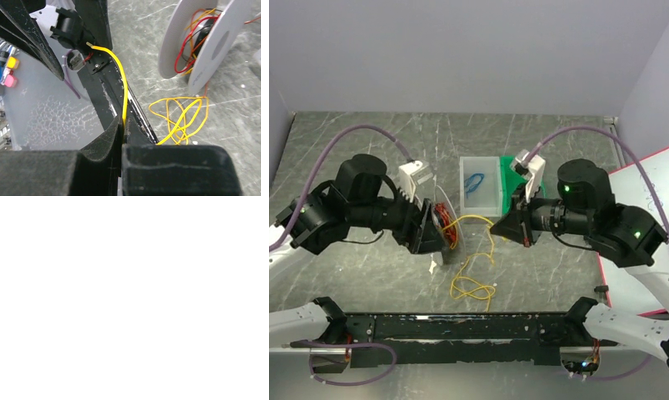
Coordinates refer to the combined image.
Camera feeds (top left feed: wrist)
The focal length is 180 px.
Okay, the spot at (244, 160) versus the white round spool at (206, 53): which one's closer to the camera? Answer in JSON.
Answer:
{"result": "white round spool at (206, 53)"}
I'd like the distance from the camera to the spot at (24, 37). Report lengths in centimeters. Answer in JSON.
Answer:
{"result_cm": 16.8}
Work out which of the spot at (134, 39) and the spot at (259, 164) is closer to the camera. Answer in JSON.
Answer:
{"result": "spot at (259, 164)"}
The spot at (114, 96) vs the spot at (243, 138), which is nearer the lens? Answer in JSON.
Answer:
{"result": "spot at (243, 138)"}
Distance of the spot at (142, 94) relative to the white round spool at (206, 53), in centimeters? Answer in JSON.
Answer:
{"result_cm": 23.5}
